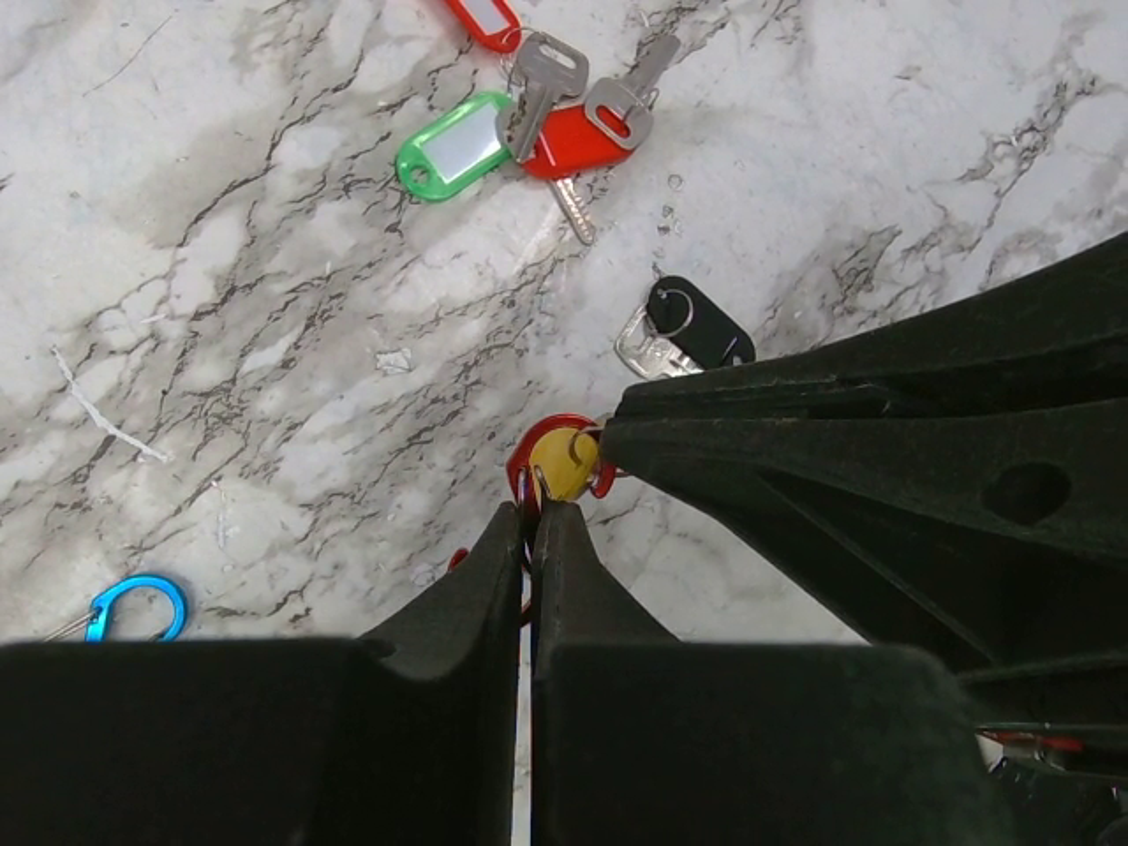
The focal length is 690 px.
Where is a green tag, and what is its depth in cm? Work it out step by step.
Location: (455, 150)
Edges: (404, 186), (496, 123)
Size in the image = √((496 − 404)² + (186 − 123)²) = 112 px
Real size ≈ 3.8 cm
Distance from the camera = focal length × real size ÷ size in the image = 690 × 3.8 ÷ 112 = 23.4 cm
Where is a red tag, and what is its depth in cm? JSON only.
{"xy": [487, 30], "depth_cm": 22.6}
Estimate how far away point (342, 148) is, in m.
0.22
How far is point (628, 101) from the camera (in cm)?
24.3
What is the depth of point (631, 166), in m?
0.25
